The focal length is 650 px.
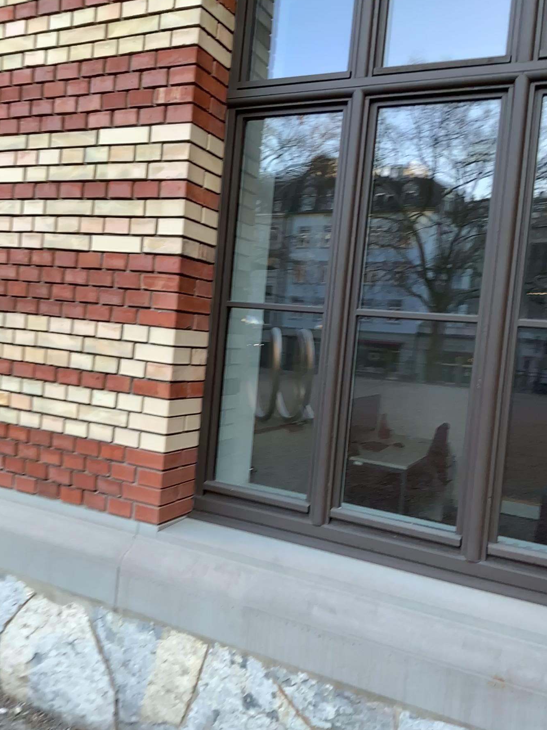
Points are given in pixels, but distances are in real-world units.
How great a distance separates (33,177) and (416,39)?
8.72 feet

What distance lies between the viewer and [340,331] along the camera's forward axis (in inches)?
97.1

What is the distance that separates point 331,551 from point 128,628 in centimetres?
82

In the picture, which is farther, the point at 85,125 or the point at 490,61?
the point at 85,125

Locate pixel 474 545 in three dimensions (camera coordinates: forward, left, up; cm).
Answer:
(222, -69, -62)

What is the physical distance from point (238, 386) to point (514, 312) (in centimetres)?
136

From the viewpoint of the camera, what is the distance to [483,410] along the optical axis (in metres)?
2.21

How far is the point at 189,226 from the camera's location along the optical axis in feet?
8.33

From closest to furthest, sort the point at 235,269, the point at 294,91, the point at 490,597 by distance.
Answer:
the point at 490,597, the point at 294,91, the point at 235,269

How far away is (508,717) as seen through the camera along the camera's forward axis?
185 centimetres

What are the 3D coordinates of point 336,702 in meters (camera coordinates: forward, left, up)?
(2.10, -0.20, -1.08)

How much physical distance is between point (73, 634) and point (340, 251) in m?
1.83

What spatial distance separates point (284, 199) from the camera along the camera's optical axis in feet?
15.7

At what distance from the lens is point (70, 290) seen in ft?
8.93

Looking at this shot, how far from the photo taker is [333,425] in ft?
8.02

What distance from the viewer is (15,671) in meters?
2.73

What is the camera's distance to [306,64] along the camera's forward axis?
4181 millimetres

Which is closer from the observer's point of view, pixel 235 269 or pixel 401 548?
pixel 401 548

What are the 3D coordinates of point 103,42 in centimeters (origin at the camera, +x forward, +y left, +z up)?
(262, 69, 130)

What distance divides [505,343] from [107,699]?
2.01m

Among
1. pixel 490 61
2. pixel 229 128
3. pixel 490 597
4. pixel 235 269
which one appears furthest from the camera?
pixel 235 269

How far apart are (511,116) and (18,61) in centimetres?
208

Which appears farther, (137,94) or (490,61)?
(137,94)
